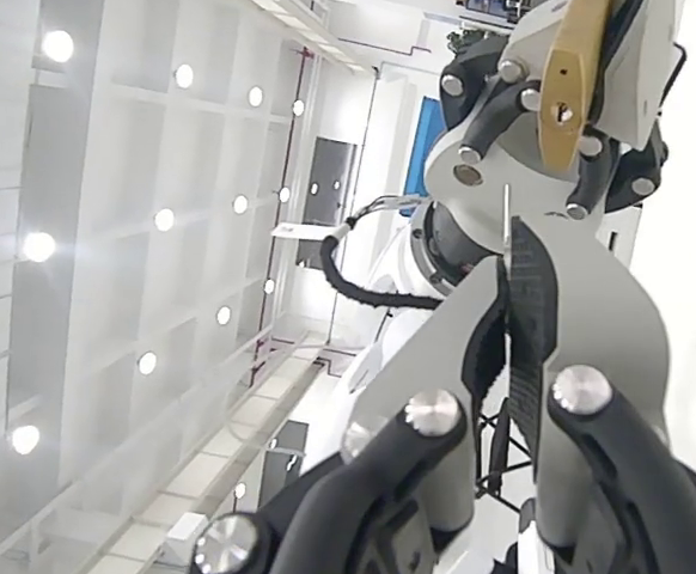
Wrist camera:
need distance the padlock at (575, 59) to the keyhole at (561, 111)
about 1.7 cm
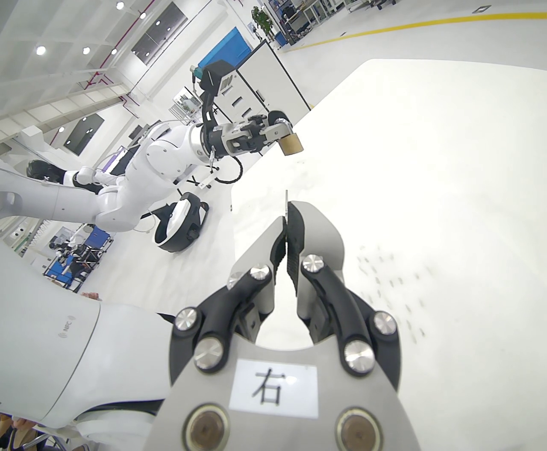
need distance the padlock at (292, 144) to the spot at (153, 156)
about 27.5 cm
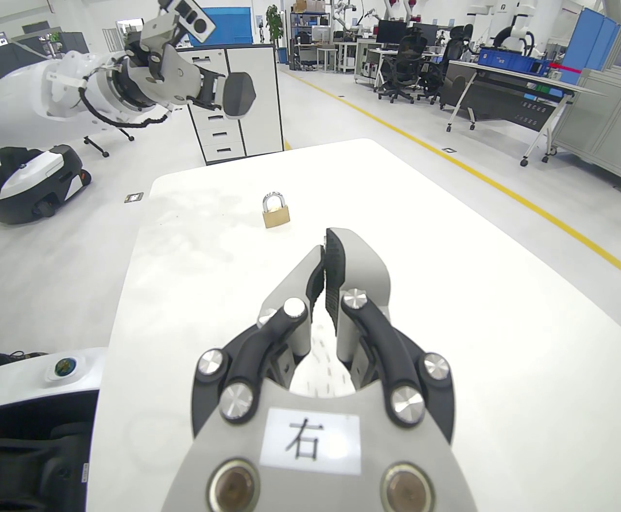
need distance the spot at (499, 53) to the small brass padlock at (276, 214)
about 302.6 cm
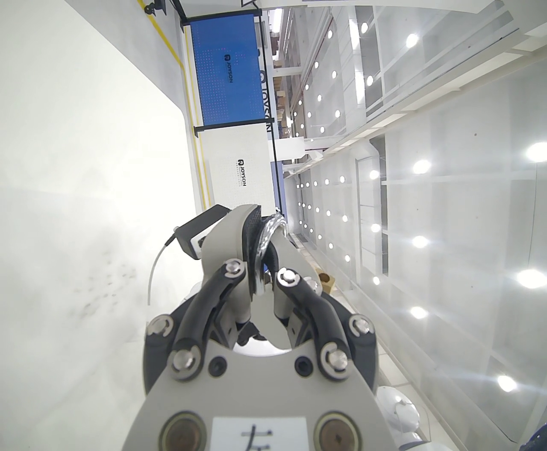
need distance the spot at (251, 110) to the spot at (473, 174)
about 609.1 cm
